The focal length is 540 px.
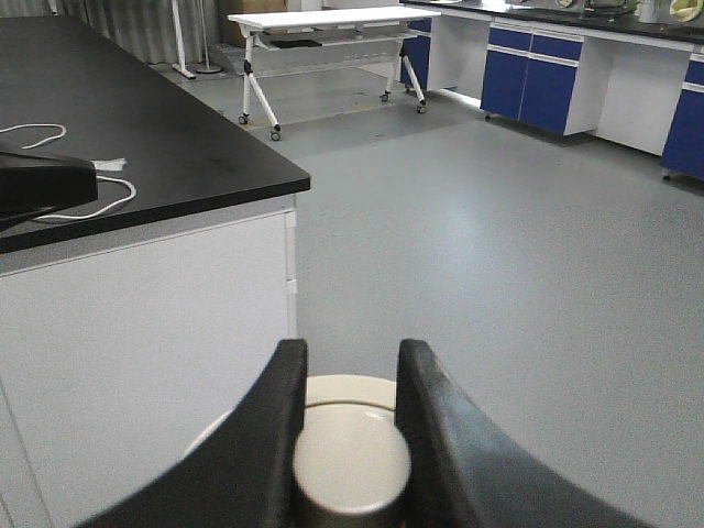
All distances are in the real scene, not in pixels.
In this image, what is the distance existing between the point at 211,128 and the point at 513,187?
2129 mm

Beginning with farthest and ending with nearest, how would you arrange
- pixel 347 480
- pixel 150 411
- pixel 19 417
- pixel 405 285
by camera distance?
pixel 405 285 → pixel 150 411 → pixel 19 417 → pixel 347 480

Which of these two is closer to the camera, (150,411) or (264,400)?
(264,400)

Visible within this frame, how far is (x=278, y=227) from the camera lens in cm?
101.2

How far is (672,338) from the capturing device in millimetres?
1805

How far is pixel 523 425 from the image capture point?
147.1cm

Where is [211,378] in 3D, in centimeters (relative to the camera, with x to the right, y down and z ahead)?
(-27.7, 26.3, 107.4)

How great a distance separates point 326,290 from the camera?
2.043 meters

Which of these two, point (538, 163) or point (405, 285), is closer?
point (405, 285)

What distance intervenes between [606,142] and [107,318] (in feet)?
11.783

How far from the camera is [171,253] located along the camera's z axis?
2.988ft

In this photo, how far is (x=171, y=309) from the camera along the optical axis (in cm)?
95.7

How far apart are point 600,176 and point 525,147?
0.576m

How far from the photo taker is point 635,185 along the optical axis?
302.4 centimetres

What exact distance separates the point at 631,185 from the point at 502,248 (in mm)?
1159

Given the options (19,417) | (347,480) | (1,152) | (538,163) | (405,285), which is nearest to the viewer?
(347,480)

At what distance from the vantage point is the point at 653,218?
8.688 feet

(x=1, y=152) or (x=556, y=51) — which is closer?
(x=1, y=152)

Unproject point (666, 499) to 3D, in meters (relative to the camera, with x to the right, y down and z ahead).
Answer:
(0.725, 0.591, 1.271)

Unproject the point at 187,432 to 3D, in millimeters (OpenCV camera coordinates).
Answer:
(-331, 377, 1098)

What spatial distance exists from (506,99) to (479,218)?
163.6 centimetres

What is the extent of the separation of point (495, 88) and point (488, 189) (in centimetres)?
134.2

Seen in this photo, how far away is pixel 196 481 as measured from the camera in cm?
6.8
